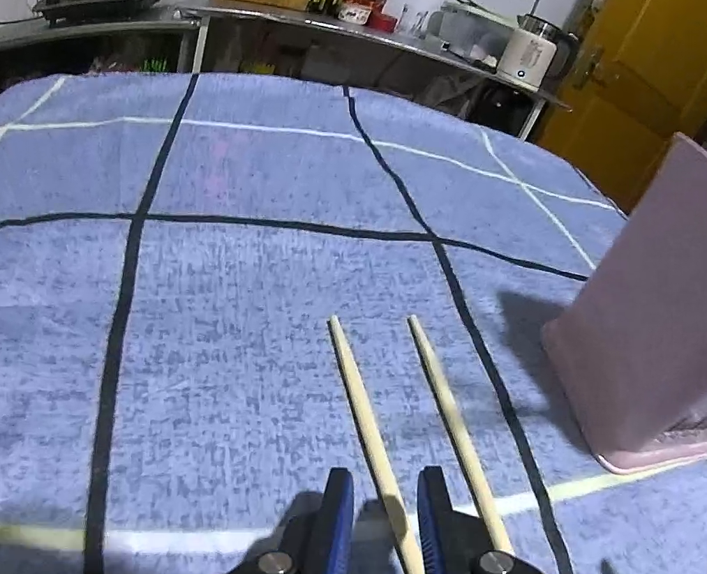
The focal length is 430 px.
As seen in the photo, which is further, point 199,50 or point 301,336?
point 199,50

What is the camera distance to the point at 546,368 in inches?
8.02

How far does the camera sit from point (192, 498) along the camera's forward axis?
0.12 meters

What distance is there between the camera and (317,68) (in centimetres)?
131.7

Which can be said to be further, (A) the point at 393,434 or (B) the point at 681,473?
(B) the point at 681,473

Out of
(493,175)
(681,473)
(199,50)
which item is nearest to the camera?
(681,473)

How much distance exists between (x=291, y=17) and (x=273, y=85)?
0.74 metres

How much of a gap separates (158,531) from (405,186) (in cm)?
26.5

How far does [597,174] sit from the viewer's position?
153.1 cm

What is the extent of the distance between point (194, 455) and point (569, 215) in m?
0.40

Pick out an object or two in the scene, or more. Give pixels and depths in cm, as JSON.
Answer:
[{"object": "blue cloth", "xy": [222, 323], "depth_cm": 17.0}]

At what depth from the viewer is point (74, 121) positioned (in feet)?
0.92

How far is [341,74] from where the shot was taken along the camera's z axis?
1347 mm

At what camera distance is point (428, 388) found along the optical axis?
6.78 inches

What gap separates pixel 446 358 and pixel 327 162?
0.593 feet

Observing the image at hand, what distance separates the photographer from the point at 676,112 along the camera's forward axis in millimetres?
1335

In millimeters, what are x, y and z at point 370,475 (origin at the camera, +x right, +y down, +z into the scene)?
(6, 64, 137)

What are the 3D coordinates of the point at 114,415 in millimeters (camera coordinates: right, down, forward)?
(-83, 40, 127)
